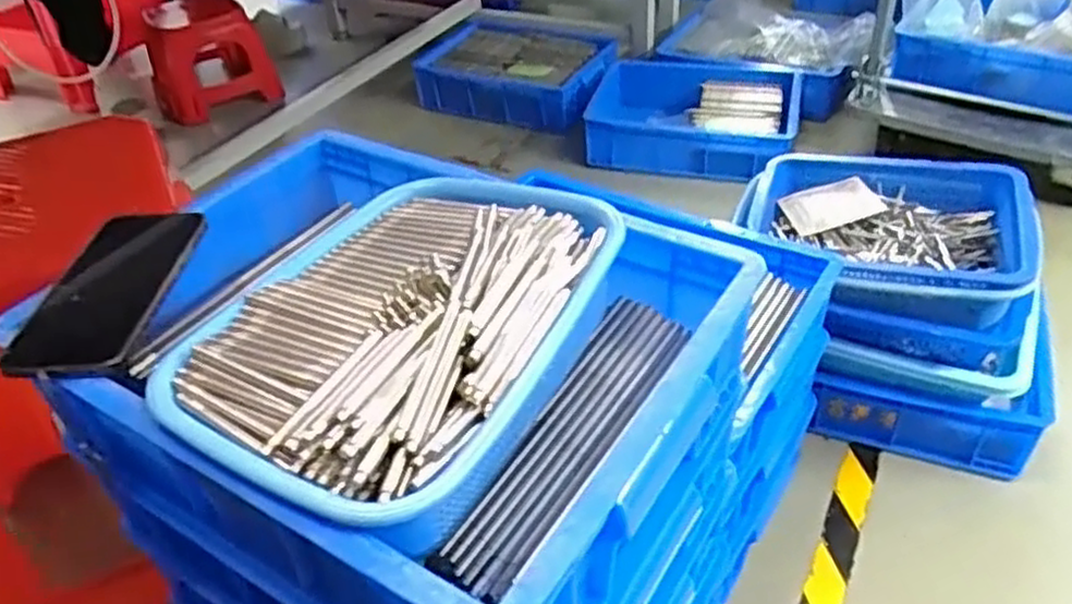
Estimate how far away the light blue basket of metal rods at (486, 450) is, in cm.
50.2
